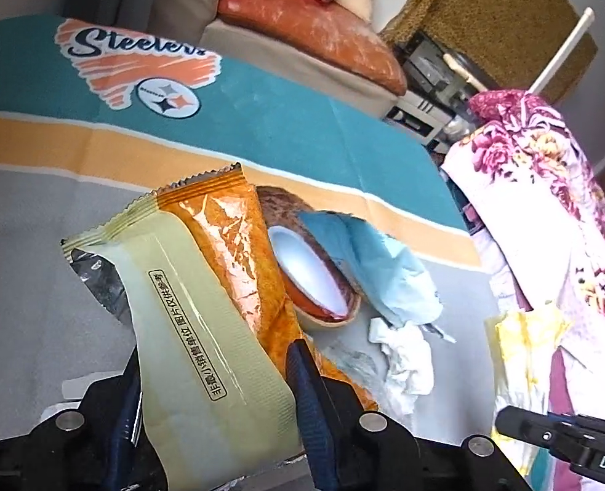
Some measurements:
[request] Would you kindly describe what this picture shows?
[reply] A dark gripper holds a pale green and orange packet above a banded cloth, with a small oval container, a light blue wrapper and a crumpled white tissue nearby.
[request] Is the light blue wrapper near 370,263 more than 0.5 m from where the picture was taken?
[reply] no
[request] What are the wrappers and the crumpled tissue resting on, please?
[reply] They are resting on a cloth with teal, orange and grey bands.
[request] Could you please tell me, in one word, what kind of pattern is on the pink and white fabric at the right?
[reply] Floral
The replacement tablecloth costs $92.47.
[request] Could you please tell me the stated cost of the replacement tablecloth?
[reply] It costs $92.47.
